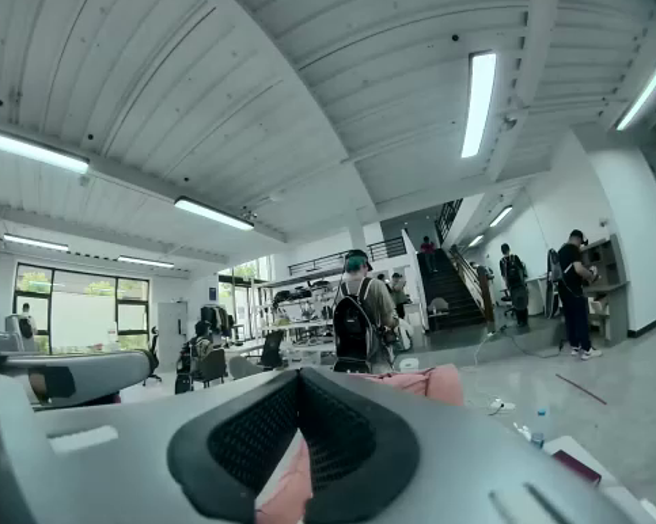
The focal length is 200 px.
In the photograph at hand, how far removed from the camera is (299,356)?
318.3 cm

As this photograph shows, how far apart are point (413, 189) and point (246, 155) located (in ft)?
8.53

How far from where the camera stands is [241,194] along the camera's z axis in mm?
2565

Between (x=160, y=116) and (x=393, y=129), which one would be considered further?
(x=393, y=129)

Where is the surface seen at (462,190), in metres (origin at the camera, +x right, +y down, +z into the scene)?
(2.193, -1.147, 3.001)

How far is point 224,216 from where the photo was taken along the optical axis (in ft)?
7.56

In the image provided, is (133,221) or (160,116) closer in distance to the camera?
(160,116)

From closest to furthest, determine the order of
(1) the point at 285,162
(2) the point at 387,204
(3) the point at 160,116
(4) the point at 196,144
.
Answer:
(3) the point at 160,116
(4) the point at 196,144
(1) the point at 285,162
(2) the point at 387,204

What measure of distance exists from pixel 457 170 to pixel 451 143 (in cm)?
73.0

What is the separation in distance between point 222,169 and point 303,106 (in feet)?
3.72

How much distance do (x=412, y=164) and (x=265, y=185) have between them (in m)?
1.97

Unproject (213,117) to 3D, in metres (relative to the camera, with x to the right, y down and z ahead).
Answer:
(-0.940, -1.259, 1.390)

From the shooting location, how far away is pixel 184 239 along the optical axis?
3.37 metres

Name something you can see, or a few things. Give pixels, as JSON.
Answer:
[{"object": "book", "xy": [576, 469]}]

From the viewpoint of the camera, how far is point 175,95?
1.07m

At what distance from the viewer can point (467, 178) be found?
2.96 metres

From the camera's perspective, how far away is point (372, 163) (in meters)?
2.47

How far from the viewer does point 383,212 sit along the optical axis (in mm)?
3519
